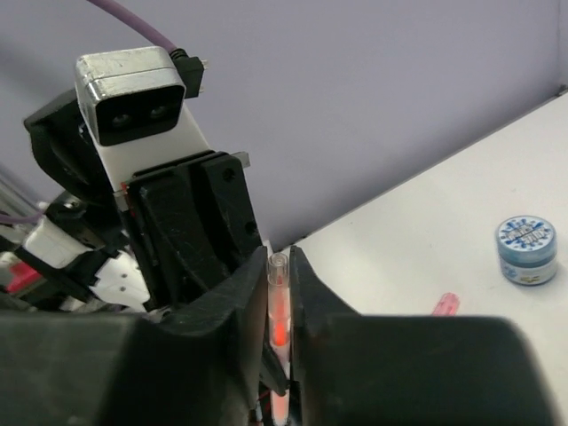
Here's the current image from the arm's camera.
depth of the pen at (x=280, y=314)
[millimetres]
The pen at (x=280, y=314) sits about 158 millimetres away.
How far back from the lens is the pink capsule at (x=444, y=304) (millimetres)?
Approximately 478 millimetres.
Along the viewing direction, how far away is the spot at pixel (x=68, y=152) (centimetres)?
Estimated at 22.2 centimetres.
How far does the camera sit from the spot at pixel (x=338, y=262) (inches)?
It's 25.1 inches away.
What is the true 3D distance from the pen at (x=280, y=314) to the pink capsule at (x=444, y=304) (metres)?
0.395 metres or so.
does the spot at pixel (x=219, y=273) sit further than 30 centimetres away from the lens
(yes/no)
no
